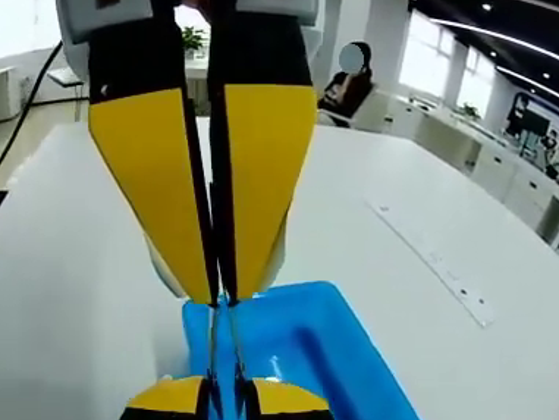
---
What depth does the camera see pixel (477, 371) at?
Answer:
9.8 inches.
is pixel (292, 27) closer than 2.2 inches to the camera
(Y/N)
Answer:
N.
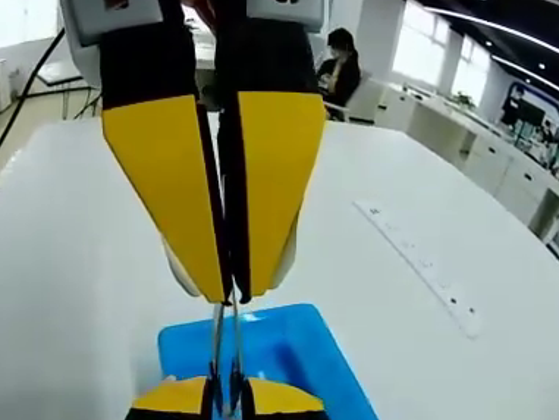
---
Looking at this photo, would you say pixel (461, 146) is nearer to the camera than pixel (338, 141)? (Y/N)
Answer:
N.
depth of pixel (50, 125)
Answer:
22.8 inches.
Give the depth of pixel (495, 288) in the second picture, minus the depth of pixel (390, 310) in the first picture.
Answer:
3.7 inches.
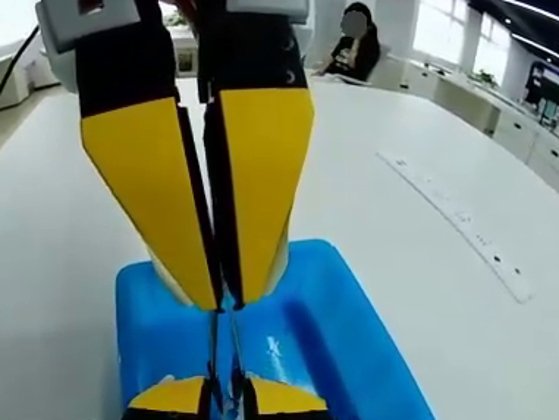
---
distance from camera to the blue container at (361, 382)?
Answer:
5.6 inches.
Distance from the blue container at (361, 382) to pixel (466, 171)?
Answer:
18.6 inches.
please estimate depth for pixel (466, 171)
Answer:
18.9 inches.
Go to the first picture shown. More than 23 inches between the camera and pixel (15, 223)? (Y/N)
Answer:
N.
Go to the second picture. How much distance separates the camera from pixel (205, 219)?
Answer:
2.6 inches.
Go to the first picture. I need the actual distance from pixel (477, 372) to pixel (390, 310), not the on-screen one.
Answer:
5.0 inches.
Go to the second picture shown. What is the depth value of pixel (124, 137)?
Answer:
2.3 inches.
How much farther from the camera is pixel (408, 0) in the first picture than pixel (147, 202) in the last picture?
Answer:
144.1 inches.
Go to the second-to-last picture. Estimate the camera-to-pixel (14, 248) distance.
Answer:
10.2 inches.
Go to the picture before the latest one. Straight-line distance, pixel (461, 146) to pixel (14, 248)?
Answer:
129.0 inches.
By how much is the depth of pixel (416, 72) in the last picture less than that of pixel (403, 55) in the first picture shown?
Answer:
49.7 inches.
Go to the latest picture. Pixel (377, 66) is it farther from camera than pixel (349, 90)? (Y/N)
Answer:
Y.
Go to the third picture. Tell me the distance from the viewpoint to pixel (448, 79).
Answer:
94.3 inches.
